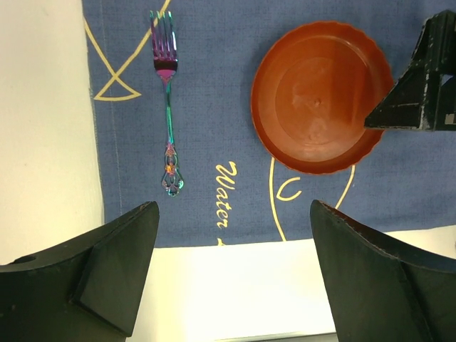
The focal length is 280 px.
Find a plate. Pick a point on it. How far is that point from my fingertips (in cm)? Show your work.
Where the fingertips would meet: pixel (233, 207), depth ≈ 14.9 cm
Plate: pixel (323, 76), depth ≈ 33.4 cm
Ahead = object depth - fingertip depth = 33.4 - 14.9 = 18.5 cm
Right of the fingertips ≈ 11.0 cm
Down from the fingertips ≈ -13.3 cm
Total distance = √(ahead² + right² + down²) = √(18.5² + 11.0² + (-13.3)²) = 25.3 cm
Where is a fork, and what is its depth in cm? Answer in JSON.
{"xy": [164, 37], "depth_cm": 30.3}
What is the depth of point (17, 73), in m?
0.295
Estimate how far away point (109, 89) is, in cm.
30.8
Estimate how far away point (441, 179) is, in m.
0.383
